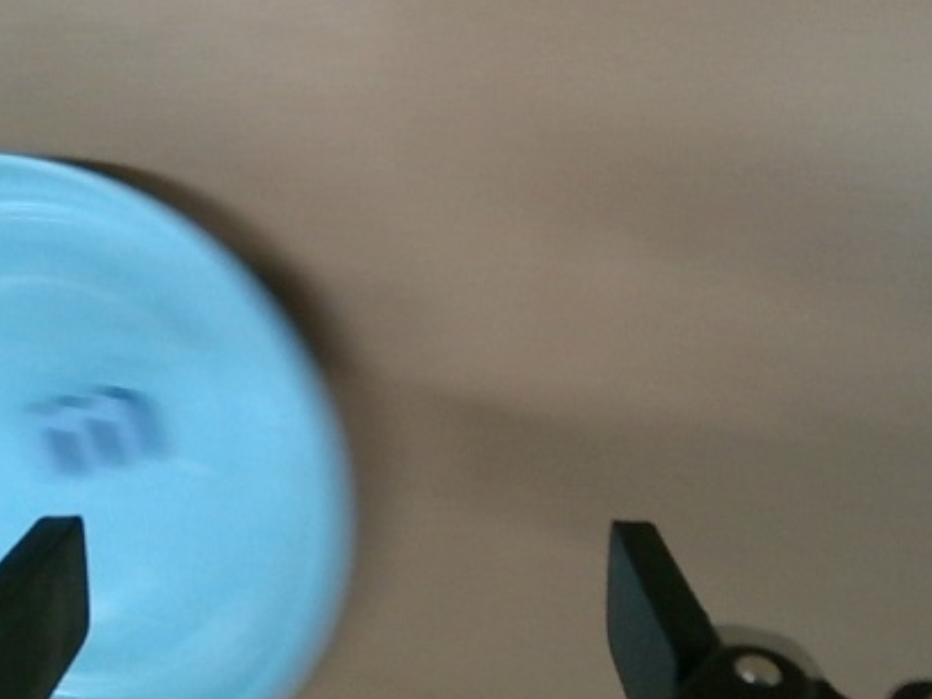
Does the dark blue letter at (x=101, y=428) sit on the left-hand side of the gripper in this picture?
yes
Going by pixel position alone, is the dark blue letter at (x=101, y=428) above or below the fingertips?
above
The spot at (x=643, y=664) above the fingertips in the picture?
no
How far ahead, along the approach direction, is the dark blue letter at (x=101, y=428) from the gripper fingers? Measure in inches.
4.2
